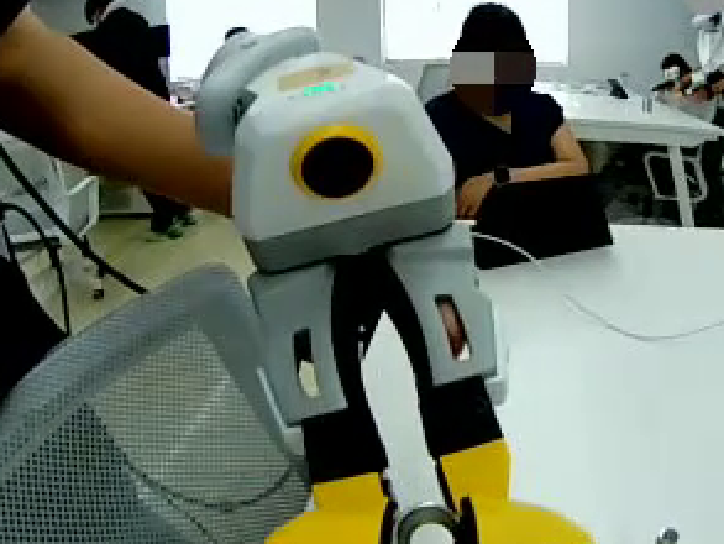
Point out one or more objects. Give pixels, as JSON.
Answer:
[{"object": "spring", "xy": [423, 535]}]

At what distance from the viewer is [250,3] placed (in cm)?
455.4

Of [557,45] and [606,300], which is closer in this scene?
[606,300]

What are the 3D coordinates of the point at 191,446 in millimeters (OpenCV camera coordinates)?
(-115, 114, 319)

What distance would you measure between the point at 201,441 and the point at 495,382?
23.8 cm

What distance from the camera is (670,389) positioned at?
1.308 feet

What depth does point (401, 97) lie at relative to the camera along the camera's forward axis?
149 millimetres

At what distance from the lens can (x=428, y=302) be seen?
0.173 meters

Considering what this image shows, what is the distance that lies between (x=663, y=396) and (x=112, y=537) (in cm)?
43.7

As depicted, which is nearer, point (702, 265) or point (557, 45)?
point (702, 265)

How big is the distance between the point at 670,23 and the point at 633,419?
4695 mm

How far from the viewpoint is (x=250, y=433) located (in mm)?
365

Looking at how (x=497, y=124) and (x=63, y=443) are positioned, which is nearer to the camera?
(x=63, y=443)

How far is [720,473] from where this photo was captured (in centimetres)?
29.9

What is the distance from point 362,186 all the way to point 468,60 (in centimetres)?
107.0

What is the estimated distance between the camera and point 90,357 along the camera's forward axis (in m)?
0.271

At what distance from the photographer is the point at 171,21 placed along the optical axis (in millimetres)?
4784

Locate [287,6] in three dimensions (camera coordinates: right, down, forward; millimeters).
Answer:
(-772, -2511, 4490)
